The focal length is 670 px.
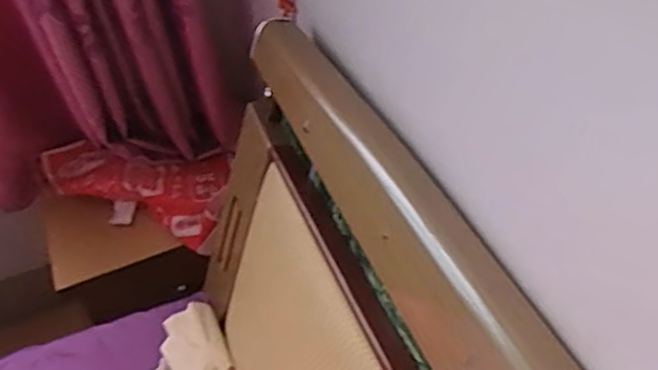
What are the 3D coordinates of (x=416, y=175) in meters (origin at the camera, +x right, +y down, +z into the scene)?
(0.091, -0.011, 0.700)

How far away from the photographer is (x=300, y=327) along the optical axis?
885 mm

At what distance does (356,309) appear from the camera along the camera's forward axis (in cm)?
76.5

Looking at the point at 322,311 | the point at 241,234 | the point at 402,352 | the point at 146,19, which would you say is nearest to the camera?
the point at 402,352

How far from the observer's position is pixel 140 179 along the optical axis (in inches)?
54.38

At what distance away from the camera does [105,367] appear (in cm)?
113.6

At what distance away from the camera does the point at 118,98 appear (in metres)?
1.324

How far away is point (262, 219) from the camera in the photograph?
3.128 ft

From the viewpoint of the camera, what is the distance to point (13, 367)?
46.17 inches

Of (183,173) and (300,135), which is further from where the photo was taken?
(183,173)

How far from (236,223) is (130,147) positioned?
41.4 centimetres

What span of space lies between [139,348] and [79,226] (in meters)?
0.417

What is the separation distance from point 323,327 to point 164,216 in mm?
631

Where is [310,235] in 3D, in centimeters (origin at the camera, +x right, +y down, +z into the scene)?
(-2.2, 6.0, 85.6)

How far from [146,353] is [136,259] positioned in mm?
321

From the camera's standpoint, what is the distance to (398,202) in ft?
2.115

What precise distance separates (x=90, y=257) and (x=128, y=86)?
356 mm

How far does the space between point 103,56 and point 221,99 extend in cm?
26.9

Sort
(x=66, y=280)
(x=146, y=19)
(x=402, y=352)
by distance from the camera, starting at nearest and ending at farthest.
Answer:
(x=402, y=352)
(x=146, y=19)
(x=66, y=280)

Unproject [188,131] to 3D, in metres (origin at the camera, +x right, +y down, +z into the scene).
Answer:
(-0.293, -0.116, 1.440)

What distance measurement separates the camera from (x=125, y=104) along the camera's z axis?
135.6cm

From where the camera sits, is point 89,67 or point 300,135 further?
point 89,67

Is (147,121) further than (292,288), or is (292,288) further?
(147,121)
